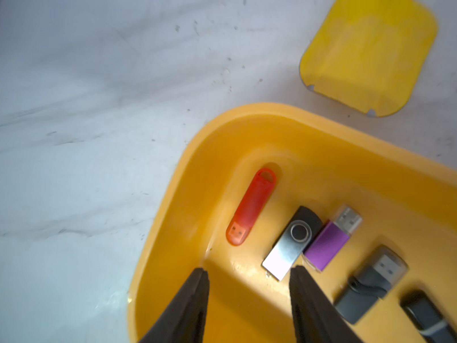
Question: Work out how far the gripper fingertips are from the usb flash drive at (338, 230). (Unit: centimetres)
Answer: 7.4 cm

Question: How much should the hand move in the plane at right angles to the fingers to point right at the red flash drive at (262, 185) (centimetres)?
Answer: Right 1.1 cm and up 1.1 cm

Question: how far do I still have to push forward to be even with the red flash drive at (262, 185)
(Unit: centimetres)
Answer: 6.5 cm

